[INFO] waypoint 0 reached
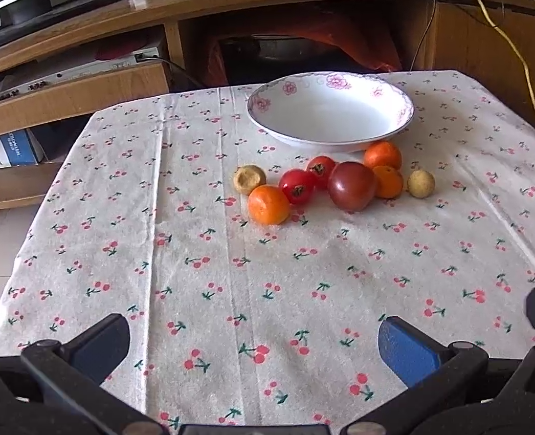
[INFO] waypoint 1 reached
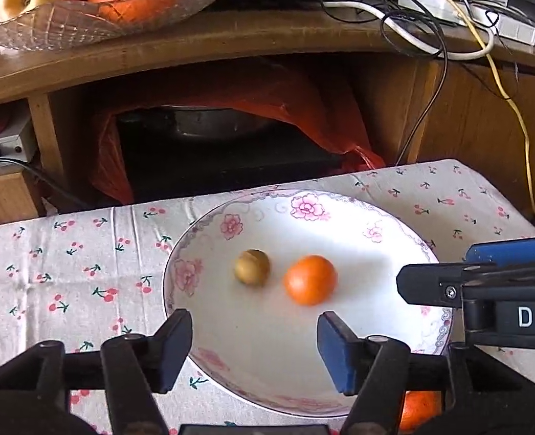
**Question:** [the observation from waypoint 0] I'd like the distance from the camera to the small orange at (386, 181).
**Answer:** Depth: 31 cm.

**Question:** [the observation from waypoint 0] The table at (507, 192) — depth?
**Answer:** Somewhere near 31 cm.

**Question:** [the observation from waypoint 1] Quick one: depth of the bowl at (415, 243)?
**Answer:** Maybe 26 cm.

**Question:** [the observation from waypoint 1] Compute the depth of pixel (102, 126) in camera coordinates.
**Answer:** Close to 35 cm.

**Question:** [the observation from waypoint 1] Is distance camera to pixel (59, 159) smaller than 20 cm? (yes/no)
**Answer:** No.

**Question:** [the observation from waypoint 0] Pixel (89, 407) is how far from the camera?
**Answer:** Depth: 6 cm.

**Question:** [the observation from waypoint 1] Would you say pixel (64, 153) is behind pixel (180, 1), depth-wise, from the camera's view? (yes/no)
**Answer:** Yes.

